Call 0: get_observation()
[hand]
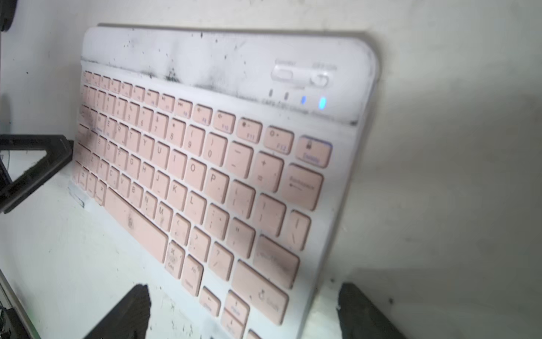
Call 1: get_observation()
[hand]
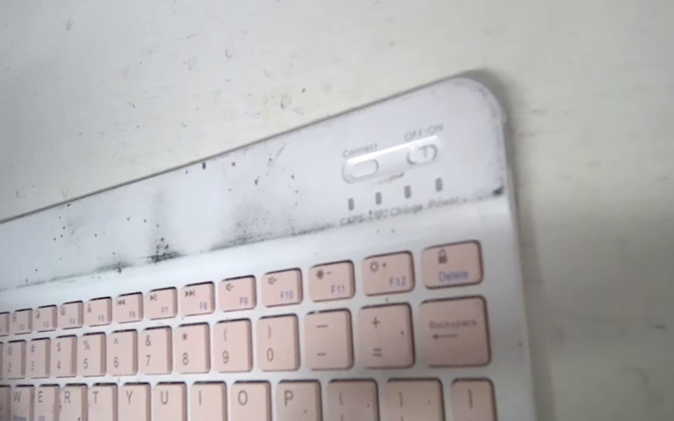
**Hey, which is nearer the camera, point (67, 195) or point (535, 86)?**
Point (535, 86) is closest.

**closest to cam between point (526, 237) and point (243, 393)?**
Pretty sure it's point (526, 237).

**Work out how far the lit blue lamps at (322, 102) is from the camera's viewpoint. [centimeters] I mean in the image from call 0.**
Maybe 10.4 cm.

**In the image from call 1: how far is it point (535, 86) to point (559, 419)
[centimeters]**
6.9 cm or so.

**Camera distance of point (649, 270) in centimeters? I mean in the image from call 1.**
Point (649, 270) sits about 8.7 cm away.

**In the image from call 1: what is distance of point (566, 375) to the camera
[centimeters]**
I'd estimate 9.2 cm.

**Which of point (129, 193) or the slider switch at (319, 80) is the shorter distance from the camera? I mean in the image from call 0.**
The slider switch at (319, 80) is closer.

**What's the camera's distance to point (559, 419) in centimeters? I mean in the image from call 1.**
Looks like 9.1 cm.

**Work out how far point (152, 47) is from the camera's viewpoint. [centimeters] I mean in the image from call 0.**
15.8 cm, roughly.

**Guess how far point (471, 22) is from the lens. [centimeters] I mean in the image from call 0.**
About 8.0 cm.

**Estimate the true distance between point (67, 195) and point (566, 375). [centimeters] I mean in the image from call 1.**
It's about 19.2 cm.

